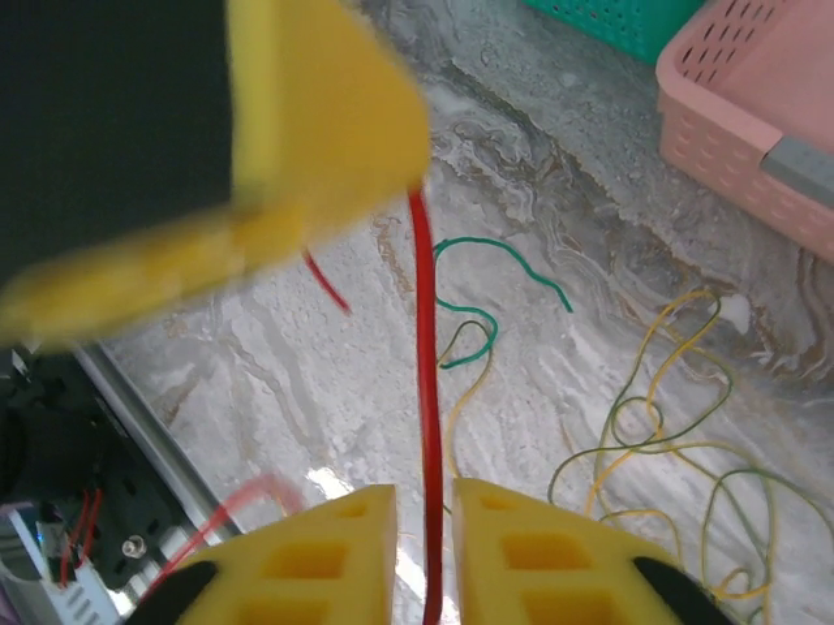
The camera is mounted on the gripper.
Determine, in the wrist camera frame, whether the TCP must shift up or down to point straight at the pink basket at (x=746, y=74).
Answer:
Up
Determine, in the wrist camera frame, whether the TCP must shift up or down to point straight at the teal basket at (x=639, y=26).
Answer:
Up
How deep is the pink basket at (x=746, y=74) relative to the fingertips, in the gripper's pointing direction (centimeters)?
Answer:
25.6 centimetres
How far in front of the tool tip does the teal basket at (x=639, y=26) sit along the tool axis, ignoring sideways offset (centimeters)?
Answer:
24.8 centimetres
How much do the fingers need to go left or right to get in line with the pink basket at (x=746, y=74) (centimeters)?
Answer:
19.2 centimetres to the right
